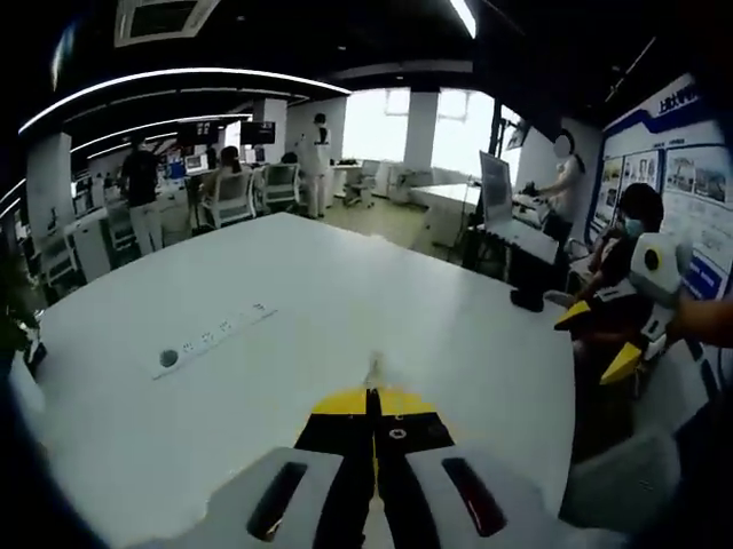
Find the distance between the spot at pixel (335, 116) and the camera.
Roughly 197.5 in
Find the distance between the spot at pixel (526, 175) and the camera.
Roughly 133.0 in
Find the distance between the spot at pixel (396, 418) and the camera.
Roughly 3.0 in
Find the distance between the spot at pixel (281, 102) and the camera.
Roughly 198.4 in
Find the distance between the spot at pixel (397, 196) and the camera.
Roughly 184.6 in
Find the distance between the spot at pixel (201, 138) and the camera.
Roughly 84.8 in
